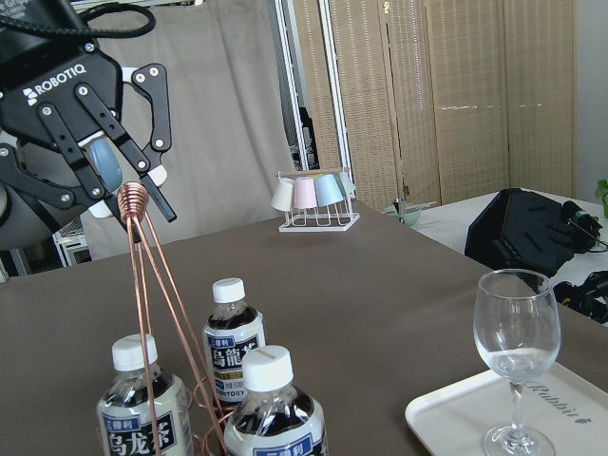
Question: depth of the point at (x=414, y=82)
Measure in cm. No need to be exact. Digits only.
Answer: 212

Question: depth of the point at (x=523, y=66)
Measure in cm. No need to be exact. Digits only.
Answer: 227

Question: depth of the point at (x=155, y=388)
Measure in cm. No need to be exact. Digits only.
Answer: 39

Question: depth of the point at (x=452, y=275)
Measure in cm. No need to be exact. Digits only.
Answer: 90

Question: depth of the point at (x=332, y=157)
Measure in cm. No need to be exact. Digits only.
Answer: 212

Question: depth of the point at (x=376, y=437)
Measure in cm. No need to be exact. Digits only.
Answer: 52

